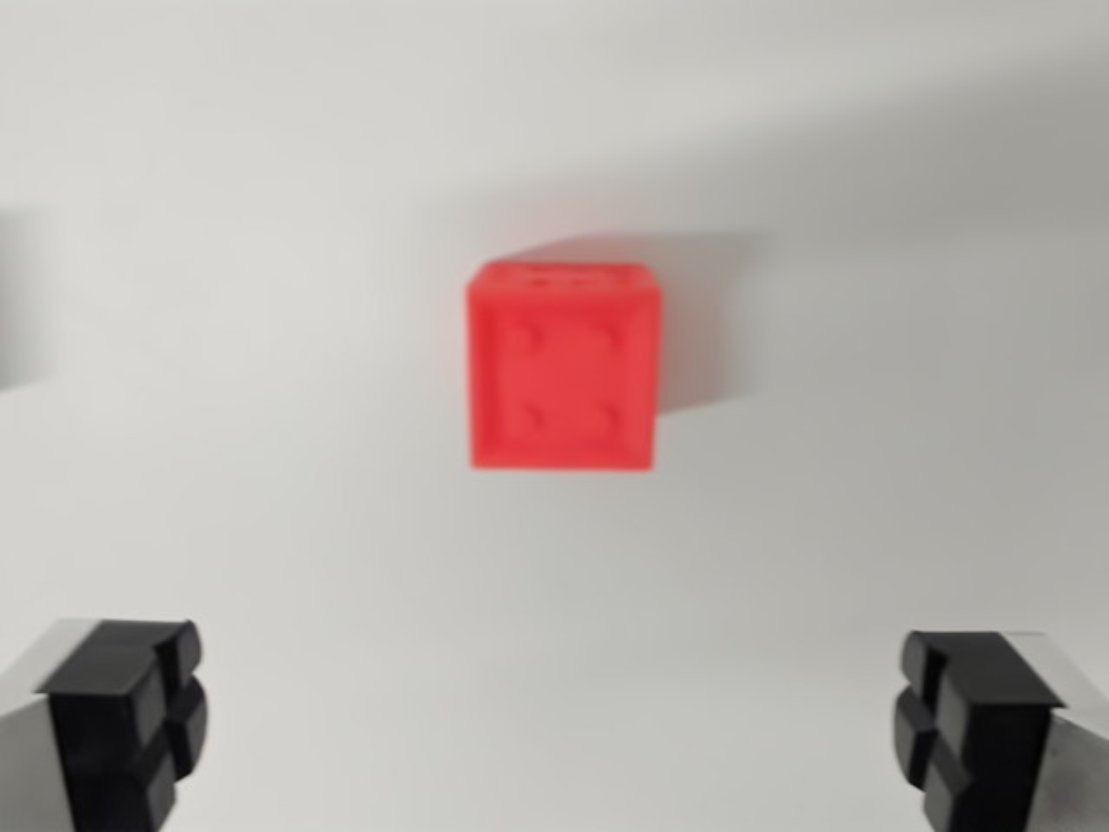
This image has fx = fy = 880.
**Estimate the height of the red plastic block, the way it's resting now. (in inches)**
2.1 inches.

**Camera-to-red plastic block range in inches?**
9.8 inches.

